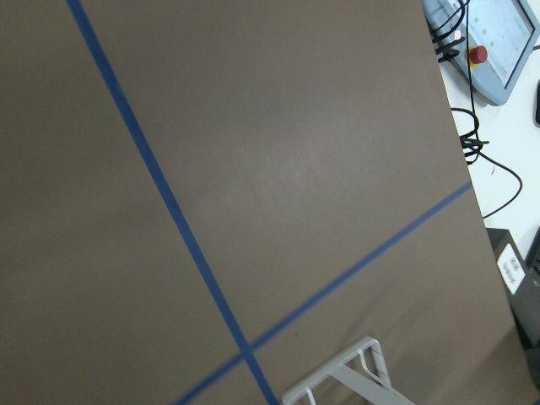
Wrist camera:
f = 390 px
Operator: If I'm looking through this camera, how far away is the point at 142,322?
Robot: 34.1 centimetres.
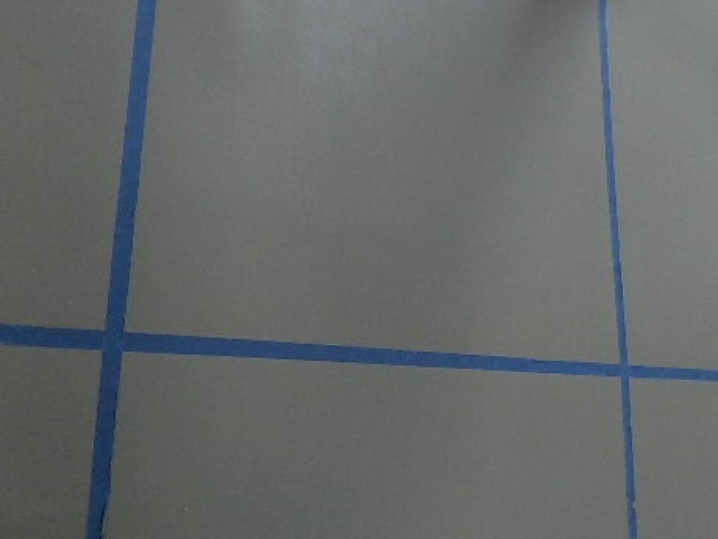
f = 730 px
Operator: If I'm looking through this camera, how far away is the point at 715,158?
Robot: 70.2 centimetres.
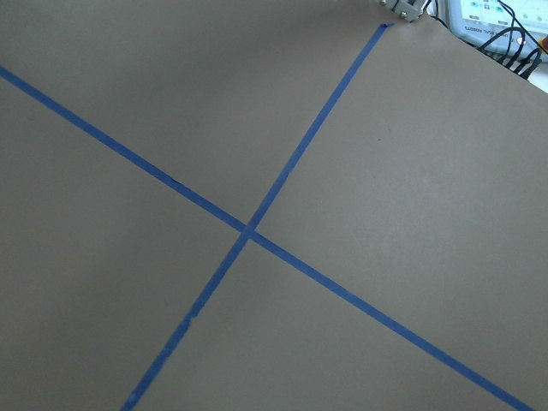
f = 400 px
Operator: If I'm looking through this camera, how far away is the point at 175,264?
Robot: 39.4 centimetres.
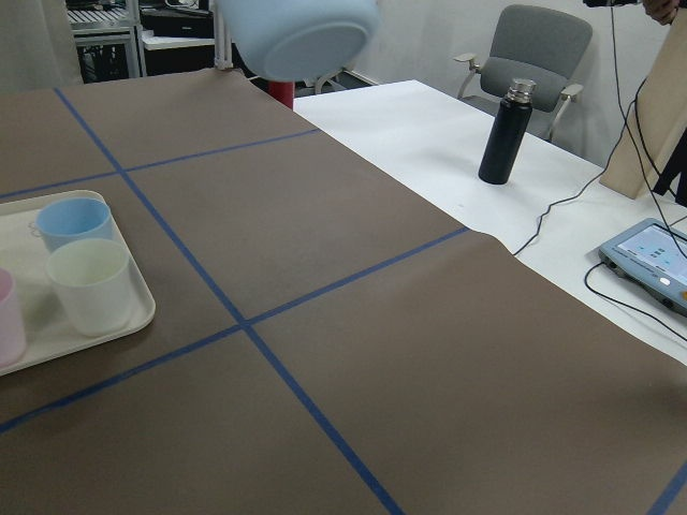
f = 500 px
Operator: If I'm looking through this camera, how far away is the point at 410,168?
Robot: 115.0 centimetres.
